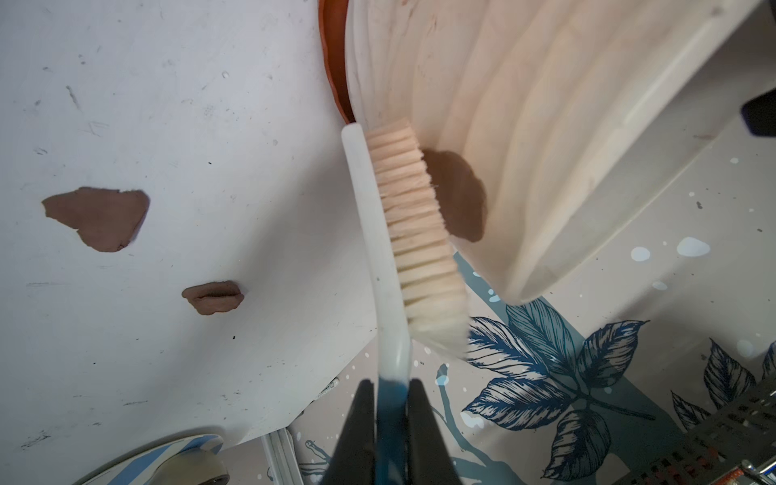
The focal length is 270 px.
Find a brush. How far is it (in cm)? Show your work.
Pixel: (418, 287)
Edge pixels: (375, 303), (466, 294)
Size in pixels = sqrt((466 - 375)^2 + (303 - 294)^2) = 91 px
Real size ≈ 2.8 cm
Depth = focal length * real size / size in pixels = 270 * 2.8 / 91 = 8.3 cm
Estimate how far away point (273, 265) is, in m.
0.277
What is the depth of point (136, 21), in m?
0.125
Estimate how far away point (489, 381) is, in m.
0.516
